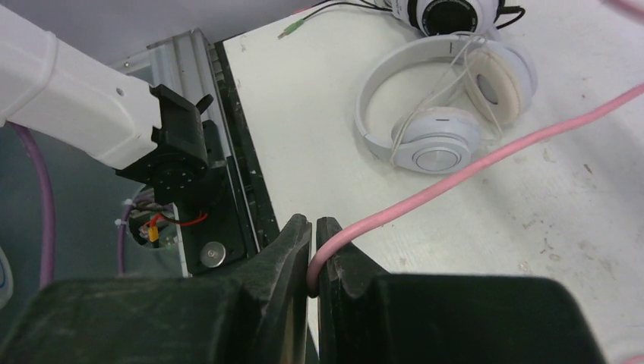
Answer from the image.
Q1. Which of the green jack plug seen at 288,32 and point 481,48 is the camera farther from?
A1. green jack plug seen at 288,32

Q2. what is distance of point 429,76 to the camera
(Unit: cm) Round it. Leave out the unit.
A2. 44

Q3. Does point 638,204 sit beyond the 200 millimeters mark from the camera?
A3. Yes

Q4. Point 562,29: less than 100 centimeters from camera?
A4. Yes

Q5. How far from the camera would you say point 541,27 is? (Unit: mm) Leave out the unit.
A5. 442

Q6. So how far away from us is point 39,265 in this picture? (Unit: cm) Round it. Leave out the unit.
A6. 41

